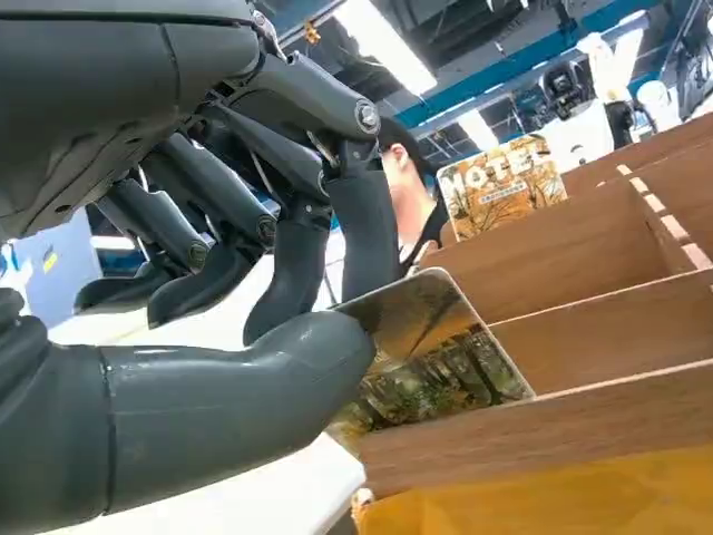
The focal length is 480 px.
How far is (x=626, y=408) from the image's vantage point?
90 mm

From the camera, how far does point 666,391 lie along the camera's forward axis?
0.087 metres

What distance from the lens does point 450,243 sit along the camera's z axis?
0.210m

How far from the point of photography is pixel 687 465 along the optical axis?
0.090 metres

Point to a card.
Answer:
[429,362]

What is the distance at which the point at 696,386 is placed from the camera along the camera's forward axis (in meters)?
0.086

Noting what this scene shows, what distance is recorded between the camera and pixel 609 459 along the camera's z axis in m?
0.095

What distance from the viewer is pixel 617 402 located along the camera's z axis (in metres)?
0.090

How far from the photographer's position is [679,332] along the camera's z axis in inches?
4.23
